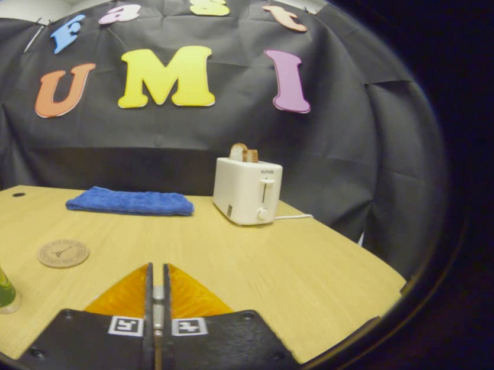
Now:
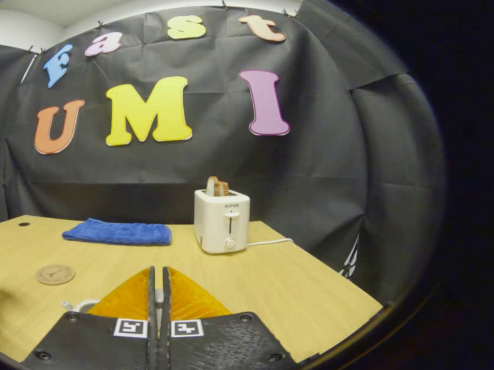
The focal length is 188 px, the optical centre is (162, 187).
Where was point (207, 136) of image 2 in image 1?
[230, 104]
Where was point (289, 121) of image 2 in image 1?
[310, 101]
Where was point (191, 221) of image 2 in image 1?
[209, 193]
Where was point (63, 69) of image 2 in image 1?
[73, 36]
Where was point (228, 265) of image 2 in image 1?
[258, 239]
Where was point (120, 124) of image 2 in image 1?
[136, 86]
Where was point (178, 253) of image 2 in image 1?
[204, 225]
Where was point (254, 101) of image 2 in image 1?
[279, 78]
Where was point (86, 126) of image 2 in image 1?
[96, 89]
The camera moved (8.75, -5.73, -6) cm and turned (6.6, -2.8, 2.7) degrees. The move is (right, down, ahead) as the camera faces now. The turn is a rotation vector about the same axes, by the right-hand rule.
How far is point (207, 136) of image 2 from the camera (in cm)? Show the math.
Match in image 1: (230, 104)
Lens distortion: too large to triangulate
Depth by eye ≈ 64.2 cm
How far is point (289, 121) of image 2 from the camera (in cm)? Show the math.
Match in image 1: (310, 101)
Lens distortion: too large to triangulate
Depth by eye ≈ 53.5 cm
